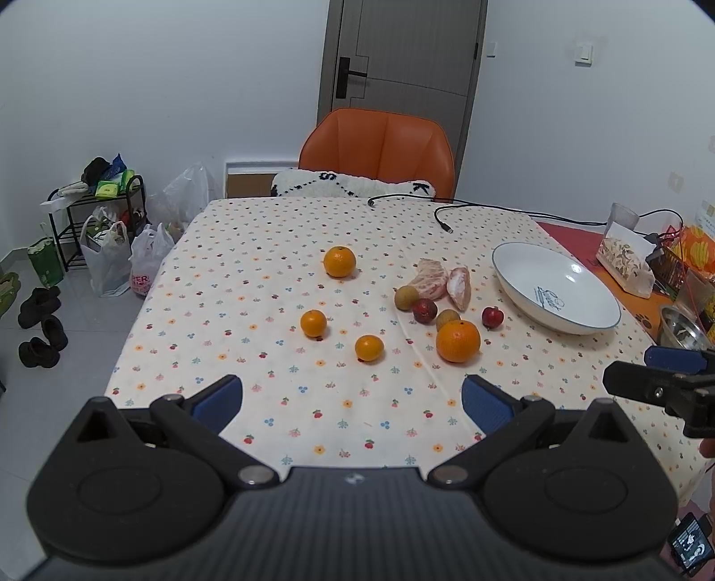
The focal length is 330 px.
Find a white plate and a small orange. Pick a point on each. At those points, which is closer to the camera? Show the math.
White plate: at (549, 285), depth ≈ 44.2 cm
Small orange: at (458, 338), depth ≈ 29.5 cm
Compare the depths: 29.5 < 44.2
Closer: small orange
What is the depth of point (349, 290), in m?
0.386
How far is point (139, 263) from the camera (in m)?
1.309
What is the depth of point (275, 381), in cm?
26.8
